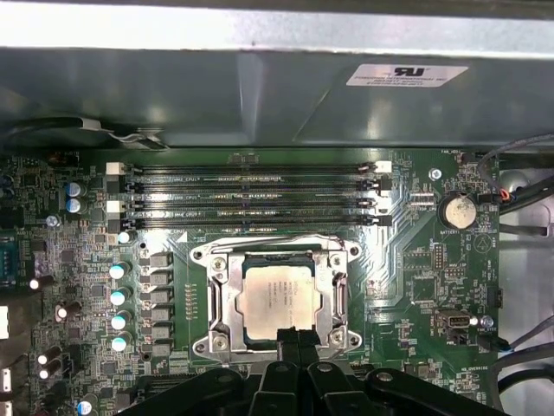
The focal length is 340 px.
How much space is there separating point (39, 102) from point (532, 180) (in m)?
0.290

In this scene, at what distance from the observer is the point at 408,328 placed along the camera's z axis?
0.217m

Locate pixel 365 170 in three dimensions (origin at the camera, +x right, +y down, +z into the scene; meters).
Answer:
(0.053, -0.025, 0.205)

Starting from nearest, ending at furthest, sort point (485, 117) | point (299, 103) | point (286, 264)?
point (299, 103) < point (485, 117) < point (286, 264)

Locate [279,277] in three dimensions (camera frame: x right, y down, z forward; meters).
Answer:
(0.001, 0.038, 0.201)

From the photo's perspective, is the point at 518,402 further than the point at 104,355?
Yes

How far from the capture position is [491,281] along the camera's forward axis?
0.724ft

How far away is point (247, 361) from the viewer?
20.3 centimetres

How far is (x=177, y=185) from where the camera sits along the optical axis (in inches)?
7.91

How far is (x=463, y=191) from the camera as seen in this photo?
0.214 m

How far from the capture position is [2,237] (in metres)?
0.193

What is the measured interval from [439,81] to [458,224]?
134 mm

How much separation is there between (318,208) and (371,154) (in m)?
0.047

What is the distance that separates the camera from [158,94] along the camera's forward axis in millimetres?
118

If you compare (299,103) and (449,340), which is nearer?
(299,103)

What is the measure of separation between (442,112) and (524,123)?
0.171 ft

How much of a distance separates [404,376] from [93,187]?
0.186m

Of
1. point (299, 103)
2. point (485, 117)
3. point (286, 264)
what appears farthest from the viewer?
point (286, 264)

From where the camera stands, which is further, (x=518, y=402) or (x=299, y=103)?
(x=518, y=402)

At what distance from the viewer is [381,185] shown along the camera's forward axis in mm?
196

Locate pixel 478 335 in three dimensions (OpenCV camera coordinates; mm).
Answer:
(131, 81, 221)

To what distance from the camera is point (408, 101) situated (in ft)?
0.404

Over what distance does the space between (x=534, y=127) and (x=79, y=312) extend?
0.264 metres
